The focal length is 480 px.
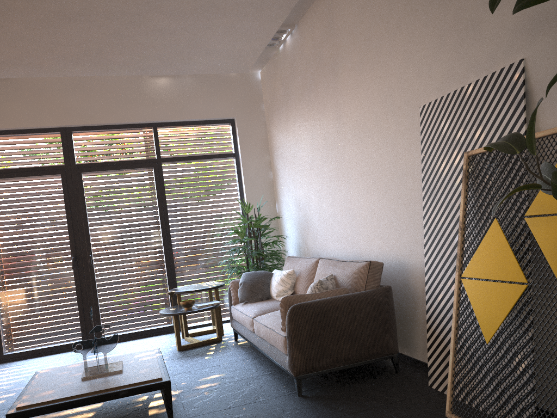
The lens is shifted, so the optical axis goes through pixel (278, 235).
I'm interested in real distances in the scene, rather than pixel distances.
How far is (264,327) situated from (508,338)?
218 cm

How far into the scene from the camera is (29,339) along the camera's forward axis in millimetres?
6207

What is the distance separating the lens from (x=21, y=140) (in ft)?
20.4

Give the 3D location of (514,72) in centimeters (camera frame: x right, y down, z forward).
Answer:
(130, -90, 265)

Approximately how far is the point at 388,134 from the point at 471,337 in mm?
1773

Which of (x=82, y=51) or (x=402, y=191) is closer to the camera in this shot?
(x=402, y=191)

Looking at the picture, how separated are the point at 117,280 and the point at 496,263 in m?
5.16

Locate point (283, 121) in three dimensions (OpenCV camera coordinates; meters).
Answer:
(0.07, -1.49, 6.33)

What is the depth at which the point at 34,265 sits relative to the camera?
6.24m

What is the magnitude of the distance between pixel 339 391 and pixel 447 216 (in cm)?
150

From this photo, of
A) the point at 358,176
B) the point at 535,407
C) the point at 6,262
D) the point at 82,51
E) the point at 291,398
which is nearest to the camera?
the point at 535,407

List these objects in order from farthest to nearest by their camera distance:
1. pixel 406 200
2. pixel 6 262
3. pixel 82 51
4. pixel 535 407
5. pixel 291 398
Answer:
pixel 6 262
pixel 82 51
pixel 406 200
pixel 291 398
pixel 535 407

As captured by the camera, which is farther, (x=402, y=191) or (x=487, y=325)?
(x=402, y=191)

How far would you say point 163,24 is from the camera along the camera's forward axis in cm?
482

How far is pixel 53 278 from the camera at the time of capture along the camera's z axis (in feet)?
20.7

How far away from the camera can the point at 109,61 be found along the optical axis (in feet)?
18.4

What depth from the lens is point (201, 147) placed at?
22.7 feet

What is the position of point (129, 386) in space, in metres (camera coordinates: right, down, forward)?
(-1.04, 1.06, 3.38)

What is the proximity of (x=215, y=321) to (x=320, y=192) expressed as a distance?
198 centimetres

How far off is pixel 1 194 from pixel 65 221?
82 cm

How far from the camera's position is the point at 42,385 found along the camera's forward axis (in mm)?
3631

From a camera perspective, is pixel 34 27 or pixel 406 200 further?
pixel 34 27

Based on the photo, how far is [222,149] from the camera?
7019 millimetres
